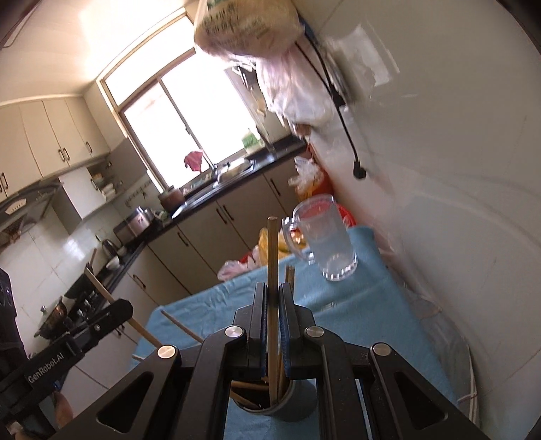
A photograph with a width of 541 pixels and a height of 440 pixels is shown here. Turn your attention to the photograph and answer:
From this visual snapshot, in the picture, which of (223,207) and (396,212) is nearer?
(396,212)

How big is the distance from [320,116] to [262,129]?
1.354m

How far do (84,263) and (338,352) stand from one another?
6.883ft

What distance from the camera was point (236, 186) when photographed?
1.418 meters

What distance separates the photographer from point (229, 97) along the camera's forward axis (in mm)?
1714

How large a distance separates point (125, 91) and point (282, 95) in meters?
2.135

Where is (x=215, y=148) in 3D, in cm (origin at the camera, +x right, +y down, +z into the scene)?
(-50.5, -67.3, 190.6)

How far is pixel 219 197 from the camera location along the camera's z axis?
144.2 centimetres

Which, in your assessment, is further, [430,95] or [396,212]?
[396,212]

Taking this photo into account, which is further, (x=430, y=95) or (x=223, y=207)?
(x=223, y=207)

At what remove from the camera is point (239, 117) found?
5.885 feet

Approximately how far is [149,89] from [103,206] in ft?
4.088

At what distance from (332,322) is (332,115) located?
0.463m

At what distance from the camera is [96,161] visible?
1584 mm

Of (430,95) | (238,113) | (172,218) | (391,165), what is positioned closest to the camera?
(430,95)

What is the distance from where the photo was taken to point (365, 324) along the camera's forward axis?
11.46 inches

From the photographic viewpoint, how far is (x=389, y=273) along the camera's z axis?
0.352 meters

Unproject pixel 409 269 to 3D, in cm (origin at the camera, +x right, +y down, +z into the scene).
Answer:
(39.9, 13.4, 51.7)

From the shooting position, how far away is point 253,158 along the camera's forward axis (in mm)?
1778

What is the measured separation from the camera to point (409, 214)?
0.399 meters

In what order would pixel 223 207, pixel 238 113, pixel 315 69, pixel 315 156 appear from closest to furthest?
pixel 315 69, pixel 315 156, pixel 223 207, pixel 238 113

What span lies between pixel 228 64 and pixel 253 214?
43.99 inches

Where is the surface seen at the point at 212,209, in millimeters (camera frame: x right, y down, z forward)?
(-405, -74, 1477)
